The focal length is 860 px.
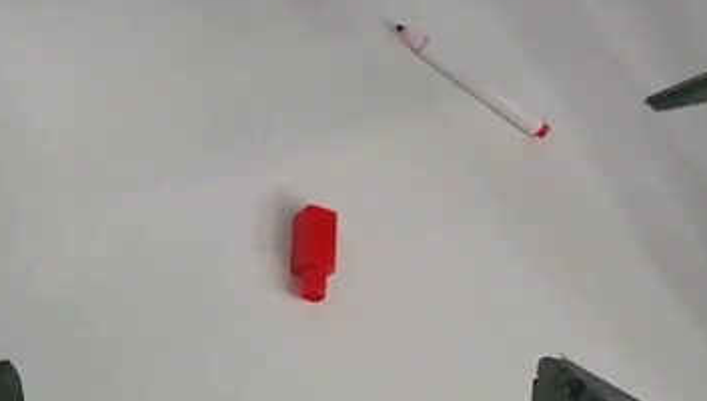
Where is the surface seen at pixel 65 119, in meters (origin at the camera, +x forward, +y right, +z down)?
(0.281, -0.095, -0.027)

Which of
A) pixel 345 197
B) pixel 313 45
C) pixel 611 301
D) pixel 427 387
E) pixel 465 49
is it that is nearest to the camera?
pixel 427 387

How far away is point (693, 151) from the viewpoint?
0.486 m

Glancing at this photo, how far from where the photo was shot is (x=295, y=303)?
0.972 ft

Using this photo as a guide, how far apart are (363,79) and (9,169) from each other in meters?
0.160

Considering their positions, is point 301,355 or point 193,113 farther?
point 193,113

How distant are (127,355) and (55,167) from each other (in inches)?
2.59

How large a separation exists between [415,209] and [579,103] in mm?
142

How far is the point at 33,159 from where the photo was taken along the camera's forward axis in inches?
10.54

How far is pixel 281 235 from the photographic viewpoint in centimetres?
30.8

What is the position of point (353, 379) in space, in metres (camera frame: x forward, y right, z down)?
(0.295, 0.000, 0.062)

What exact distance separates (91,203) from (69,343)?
4.9 centimetres

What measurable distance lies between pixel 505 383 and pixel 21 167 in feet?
0.637

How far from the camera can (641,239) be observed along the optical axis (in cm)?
42.4

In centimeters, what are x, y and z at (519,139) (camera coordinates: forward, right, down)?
(40.7, 7.6, -2.7)

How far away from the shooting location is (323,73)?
35.7 cm

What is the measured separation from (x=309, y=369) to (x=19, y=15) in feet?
0.511

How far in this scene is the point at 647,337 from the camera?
1.287ft

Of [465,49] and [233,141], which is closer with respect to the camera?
[233,141]

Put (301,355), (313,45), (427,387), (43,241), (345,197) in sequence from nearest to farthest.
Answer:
(43,241) < (301,355) < (427,387) < (345,197) < (313,45)

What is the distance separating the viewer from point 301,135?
1.098 ft

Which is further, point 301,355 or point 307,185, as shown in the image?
point 307,185

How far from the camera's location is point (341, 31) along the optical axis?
14.78 inches
